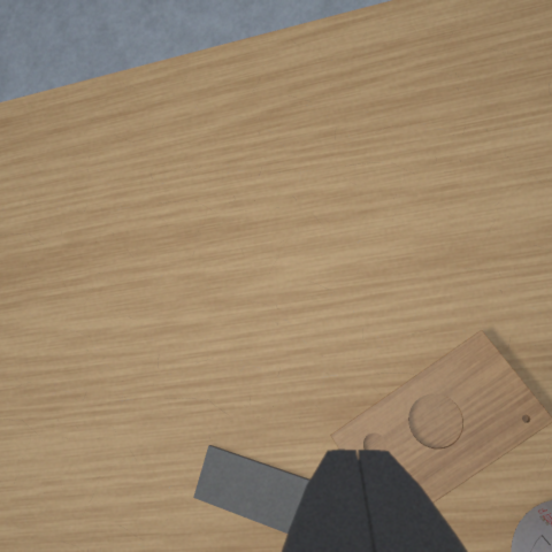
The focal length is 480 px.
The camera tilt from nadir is 20°.
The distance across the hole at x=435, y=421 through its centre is 32 mm.
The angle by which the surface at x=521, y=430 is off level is 0°.
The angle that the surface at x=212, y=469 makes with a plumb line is 90°.
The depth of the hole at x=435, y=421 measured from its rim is 6 mm.
